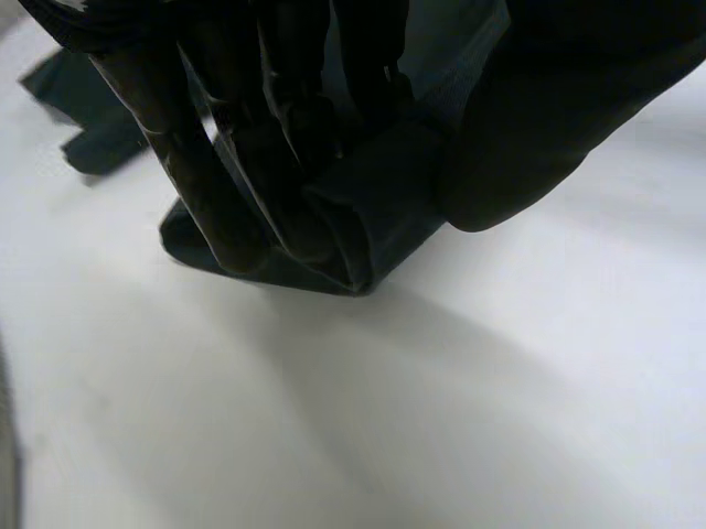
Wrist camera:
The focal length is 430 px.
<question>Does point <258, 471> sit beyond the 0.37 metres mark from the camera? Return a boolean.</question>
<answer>false</answer>
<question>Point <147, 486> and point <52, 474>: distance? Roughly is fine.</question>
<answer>0.06 metres</answer>
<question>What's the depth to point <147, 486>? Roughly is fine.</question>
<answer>0.19 metres</answer>
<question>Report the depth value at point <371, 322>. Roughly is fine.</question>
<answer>0.20 metres</answer>
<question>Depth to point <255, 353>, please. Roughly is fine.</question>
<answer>0.21 metres</answer>
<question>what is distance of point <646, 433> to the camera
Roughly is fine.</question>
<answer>0.15 metres</answer>
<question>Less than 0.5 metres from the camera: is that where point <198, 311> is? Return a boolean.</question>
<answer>true</answer>
